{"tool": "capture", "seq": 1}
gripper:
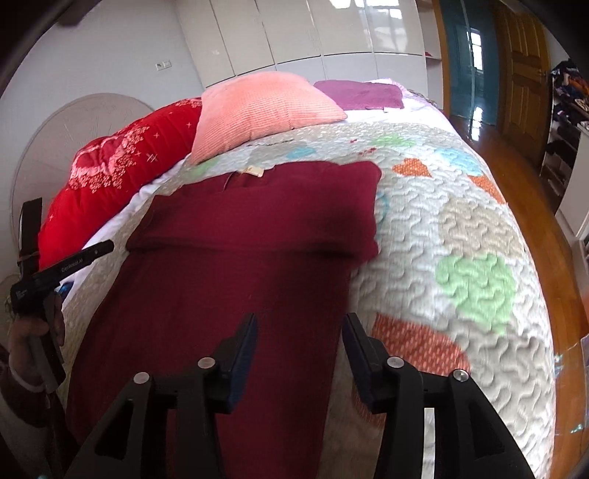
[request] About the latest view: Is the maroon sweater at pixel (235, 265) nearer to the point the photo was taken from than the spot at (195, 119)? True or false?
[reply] true
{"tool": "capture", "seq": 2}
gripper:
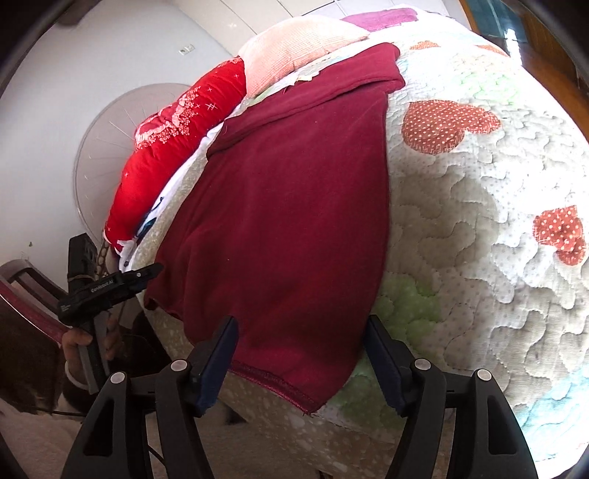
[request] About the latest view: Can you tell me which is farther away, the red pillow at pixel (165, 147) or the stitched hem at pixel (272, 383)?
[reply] the red pillow
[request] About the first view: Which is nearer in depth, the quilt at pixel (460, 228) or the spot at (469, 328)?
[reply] the spot at (469, 328)
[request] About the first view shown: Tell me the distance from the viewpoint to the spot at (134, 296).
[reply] 241 millimetres
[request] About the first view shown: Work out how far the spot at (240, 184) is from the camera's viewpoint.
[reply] 365 millimetres
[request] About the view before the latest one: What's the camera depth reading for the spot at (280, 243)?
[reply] 246 millimetres
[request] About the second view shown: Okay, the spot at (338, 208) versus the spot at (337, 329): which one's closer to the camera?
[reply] the spot at (337, 329)
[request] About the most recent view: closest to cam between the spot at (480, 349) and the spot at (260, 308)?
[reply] the spot at (480, 349)
